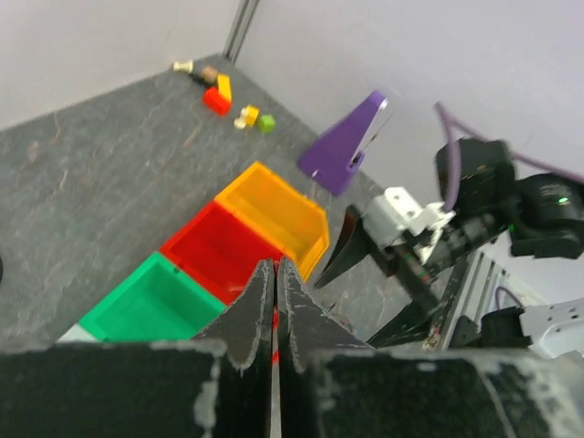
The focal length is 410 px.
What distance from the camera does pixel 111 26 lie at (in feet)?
2.051

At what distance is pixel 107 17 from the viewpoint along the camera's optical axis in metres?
0.605

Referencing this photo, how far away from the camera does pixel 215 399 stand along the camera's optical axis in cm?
3.5

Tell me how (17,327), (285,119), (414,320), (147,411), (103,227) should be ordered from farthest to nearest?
(285,119), (103,227), (17,327), (414,320), (147,411)

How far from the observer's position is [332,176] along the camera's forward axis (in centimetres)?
79.3

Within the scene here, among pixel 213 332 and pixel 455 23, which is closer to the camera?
pixel 213 332

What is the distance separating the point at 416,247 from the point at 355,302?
316 mm

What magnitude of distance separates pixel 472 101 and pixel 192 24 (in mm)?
560

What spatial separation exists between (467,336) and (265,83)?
700 mm

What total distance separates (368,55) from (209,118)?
34.2cm

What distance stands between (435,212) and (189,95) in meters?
0.609

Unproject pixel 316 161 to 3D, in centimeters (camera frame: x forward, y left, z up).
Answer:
(79.2, -4.7, 11.3)

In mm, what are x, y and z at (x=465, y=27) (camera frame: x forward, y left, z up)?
(705, -302, 333)

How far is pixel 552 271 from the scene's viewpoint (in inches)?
33.53

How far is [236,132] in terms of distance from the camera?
79.8 centimetres

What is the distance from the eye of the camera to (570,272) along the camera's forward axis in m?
0.834

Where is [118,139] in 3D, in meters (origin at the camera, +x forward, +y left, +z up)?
(0.662, 0.288, 0.132)

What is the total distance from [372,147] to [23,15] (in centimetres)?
67.2

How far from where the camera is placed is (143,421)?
0.029 m

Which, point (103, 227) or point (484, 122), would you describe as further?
point (484, 122)

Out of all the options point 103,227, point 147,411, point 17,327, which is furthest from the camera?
point 103,227

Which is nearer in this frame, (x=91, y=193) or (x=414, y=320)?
(x=414, y=320)

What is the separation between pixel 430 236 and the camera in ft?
1.200
